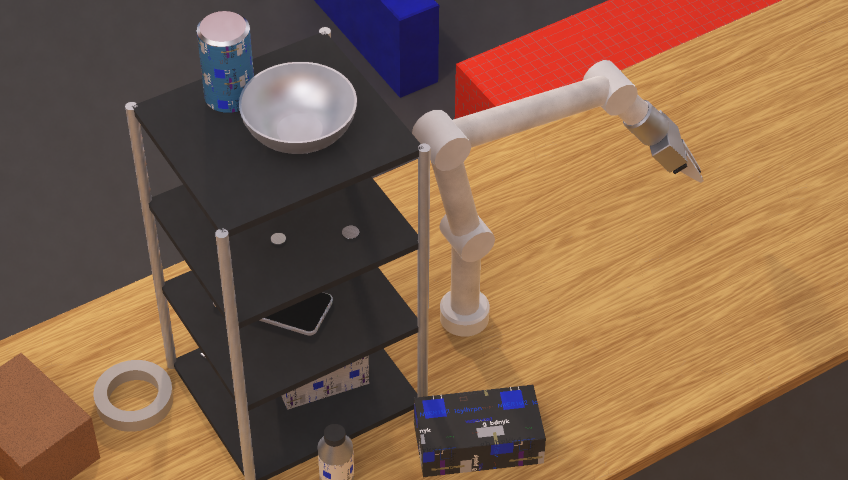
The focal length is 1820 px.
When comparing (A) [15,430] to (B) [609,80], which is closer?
(A) [15,430]

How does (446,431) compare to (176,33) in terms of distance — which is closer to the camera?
(446,431)

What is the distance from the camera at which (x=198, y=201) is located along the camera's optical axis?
2234 millimetres

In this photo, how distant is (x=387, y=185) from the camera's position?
9.838ft

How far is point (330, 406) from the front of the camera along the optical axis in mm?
2678

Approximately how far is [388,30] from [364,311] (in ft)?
5.70

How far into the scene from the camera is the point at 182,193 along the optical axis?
8.146 ft

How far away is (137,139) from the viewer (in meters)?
2.38

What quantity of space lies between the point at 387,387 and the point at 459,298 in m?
0.17

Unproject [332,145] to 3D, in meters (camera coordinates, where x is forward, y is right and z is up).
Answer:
(2.298, -0.116, 0.120)

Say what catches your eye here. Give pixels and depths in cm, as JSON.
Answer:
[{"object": "bottle", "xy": [335, 454], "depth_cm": 253.1}, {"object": "can", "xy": [224, 59], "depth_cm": 226.2}]

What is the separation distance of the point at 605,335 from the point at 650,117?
1.116 ft

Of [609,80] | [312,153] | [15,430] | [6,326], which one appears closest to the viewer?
[312,153]

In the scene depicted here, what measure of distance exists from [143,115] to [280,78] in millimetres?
183

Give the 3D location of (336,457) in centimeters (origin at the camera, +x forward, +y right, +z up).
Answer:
(253.3, -12.2, -30.3)

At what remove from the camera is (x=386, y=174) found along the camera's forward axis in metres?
3.02

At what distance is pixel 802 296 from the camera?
2.84 m

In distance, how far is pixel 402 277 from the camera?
112.74 inches
